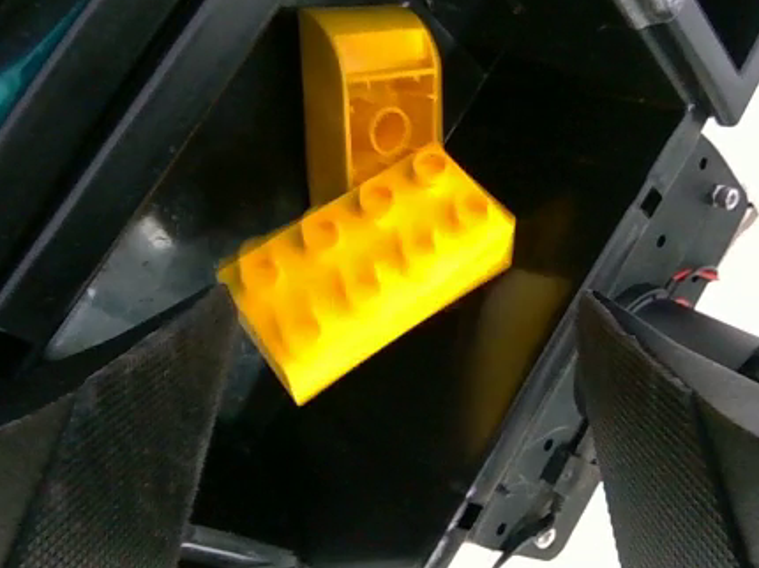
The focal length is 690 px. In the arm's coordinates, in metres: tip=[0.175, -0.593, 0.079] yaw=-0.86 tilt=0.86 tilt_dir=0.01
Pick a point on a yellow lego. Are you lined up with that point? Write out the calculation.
Yellow lego: pixel (338, 283)
Going straight down, the gripper lands at: (372, 282)
Gap right in the picture ≈ -0.007 m
Gap up in the picture ≈ -0.001 m
Picture right, in the arm's axes = (cos(yaw), sin(yaw)) = (cos(-0.86), sin(-0.86)) = (0.652, -0.758)
Picture up, in the arm's axes = (-sin(yaw), cos(yaw)) = (0.758, 0.652)
Move = gap right × picture right + gap up × picture up = -0.007 × (0.652, -0.758) + (-0.001) × (0.758, 0.652) = (-0.005, 0.005) m
Goal = tip + move = (0.175, -0.593) + (-0.005, 0.005) = (0.170, -0.588) m
Distance to move = √((-0.005)² + 0.005²) = 0.007 m
Lined up (within 0.02 m)? 0.007 < 0.02, so yes
